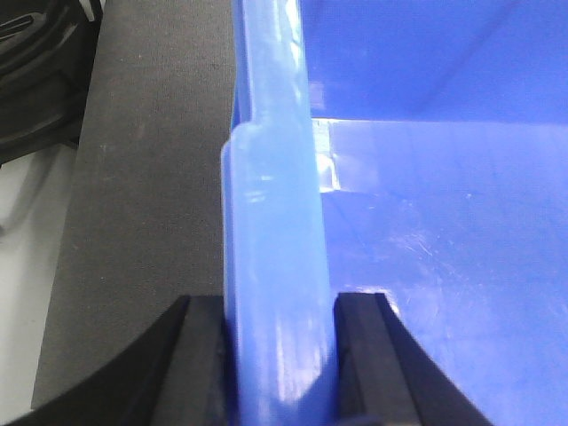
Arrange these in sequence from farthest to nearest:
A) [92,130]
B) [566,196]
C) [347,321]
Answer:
[92,130]
[566,196]
[347,321]

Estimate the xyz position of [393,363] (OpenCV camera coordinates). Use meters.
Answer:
(0.021, 0.029, 0.076)

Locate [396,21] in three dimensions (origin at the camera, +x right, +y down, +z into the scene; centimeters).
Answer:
(6.1, -8.6, 22.0)

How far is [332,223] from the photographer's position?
0.296 m

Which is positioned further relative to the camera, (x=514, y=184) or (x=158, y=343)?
(x=514, y=184)

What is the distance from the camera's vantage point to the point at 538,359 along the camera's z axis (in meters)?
0.280

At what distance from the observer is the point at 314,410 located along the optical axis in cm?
7.9

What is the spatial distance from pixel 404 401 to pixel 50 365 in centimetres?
39.2

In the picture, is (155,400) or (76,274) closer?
(155,400)

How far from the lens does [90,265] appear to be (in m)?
0.411

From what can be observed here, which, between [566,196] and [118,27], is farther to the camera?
[118,27]

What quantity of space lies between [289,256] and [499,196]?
281 mm

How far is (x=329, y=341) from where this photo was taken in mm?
83

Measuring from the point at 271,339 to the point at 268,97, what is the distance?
52 millimetres

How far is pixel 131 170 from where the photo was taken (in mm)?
458

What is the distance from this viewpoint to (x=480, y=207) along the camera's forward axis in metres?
0.313

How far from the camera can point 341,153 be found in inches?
12.40

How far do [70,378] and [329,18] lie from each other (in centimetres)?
34.9

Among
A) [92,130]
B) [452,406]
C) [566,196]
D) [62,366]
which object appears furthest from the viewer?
[92,130]

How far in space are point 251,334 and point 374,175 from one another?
24.2 centimetres

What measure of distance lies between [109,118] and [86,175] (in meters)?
0.075

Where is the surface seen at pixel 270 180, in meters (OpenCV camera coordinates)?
(-0.001, -0.003, 0.091)

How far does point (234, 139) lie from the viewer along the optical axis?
3.70 inches
